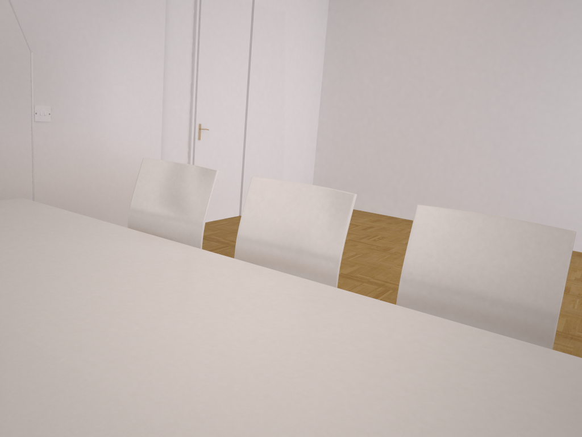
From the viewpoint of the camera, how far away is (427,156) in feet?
20.0

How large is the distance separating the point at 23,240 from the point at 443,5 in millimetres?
5494

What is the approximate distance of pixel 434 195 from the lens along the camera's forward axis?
240 inches

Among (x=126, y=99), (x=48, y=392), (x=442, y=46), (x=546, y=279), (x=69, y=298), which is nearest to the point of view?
(x=48, y=392)

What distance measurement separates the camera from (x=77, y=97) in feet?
12.0

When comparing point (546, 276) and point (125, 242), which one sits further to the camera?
point (125, 242)

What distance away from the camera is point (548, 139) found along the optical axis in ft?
17.6

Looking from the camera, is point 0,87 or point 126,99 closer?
point 0,87

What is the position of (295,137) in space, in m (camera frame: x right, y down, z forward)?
(0.05, -0.90, 6.46)

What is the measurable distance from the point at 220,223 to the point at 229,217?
33 cm

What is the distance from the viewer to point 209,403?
2.69 feet

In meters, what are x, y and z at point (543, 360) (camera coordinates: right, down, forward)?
(0.54, 0.32, 1.07)

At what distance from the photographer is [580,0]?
506 cm

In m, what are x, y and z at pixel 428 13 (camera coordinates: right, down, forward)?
(1.61, -2.27, 5.90)

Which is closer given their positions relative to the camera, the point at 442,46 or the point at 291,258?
the point at 291,258

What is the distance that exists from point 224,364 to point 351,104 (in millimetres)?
5929

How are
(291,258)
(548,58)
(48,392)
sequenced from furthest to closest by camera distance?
1. (548,58)
2. (291,258)
3. (48,392)

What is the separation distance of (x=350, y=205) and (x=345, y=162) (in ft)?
16.3

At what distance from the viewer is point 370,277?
389 centimetres

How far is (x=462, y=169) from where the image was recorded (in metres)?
5.88

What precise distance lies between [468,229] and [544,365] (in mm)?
628

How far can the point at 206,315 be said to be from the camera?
116cm

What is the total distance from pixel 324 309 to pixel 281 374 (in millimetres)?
342
